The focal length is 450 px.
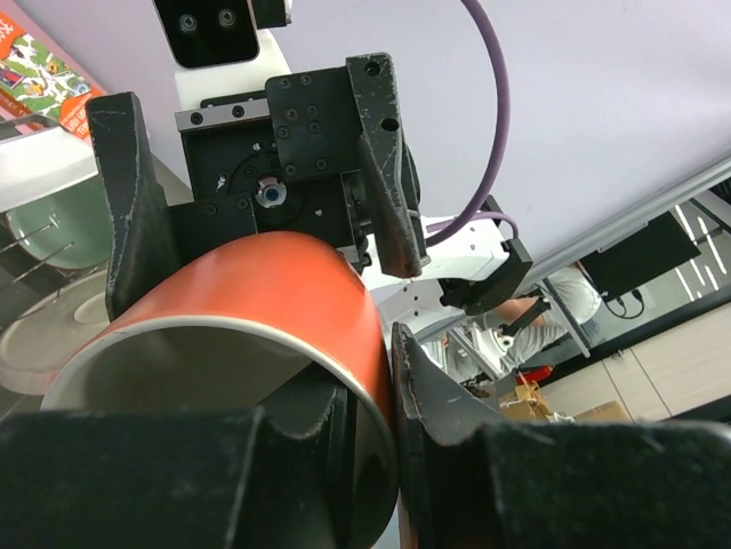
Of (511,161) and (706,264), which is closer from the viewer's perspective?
(511,161)

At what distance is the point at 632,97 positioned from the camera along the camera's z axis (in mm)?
731

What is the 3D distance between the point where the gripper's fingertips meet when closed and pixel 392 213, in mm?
42

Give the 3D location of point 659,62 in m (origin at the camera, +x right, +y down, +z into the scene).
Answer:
(0.457, -0.337, 0.698)

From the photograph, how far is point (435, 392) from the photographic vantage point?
0.283 feet

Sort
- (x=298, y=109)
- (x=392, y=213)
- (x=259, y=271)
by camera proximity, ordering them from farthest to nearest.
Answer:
(x=298, y=109) > (x=392, y=213) > (x=259, y=271)

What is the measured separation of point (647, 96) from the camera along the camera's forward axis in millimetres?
728

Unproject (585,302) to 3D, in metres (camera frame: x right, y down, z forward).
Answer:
(0.508, 0.065, 1.053)

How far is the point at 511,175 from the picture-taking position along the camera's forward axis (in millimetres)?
819

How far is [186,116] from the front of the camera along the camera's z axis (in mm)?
214

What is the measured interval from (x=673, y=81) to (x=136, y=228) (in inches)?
33.50

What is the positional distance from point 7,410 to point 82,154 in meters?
0.251

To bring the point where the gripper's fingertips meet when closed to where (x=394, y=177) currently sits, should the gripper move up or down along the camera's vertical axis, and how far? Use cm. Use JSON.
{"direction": "up", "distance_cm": 5.5}

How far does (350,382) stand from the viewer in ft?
0.301

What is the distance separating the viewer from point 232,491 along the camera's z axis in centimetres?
3.4

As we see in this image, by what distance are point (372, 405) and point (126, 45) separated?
0.854m

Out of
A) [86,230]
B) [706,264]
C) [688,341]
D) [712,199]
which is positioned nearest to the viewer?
[86,230]

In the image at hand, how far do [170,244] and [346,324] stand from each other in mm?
123

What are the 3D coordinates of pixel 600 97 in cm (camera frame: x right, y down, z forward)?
(38.0, -29.4, 73.3)

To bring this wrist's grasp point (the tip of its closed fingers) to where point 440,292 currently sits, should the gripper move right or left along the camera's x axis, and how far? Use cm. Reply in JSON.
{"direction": "right", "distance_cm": 8.4}

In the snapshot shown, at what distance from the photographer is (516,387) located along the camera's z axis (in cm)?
409.9

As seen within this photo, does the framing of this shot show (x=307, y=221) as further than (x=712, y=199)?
No

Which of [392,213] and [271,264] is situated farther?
[392,213]

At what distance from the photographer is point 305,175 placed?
213 mm

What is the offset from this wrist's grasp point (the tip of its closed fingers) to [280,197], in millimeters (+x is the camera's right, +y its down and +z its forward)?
(-47, -59, 77)

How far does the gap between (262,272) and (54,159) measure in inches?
14.64

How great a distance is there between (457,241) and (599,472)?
0.415 m
